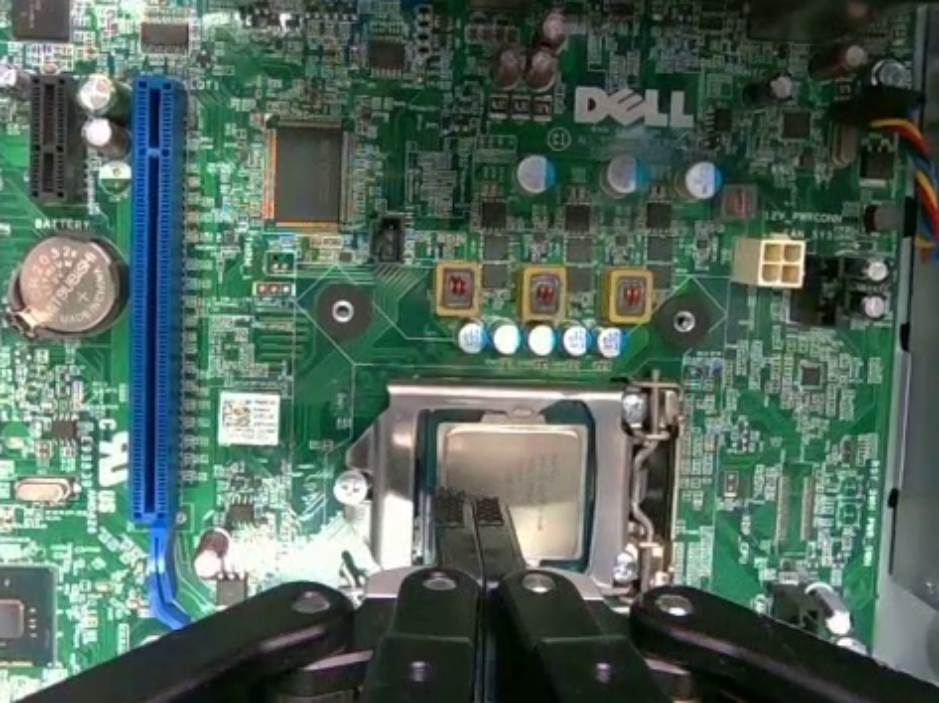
Input: How broad is the coin battery?
Output: 2.3 cm
Input: Using depth, how far is the coin battery @ column 64, row 284 from the green motherboard @ column 400, row 324?
Output: 7.0 cm
Input: Give me the depth of the cpu.
Output: 16.9 cm
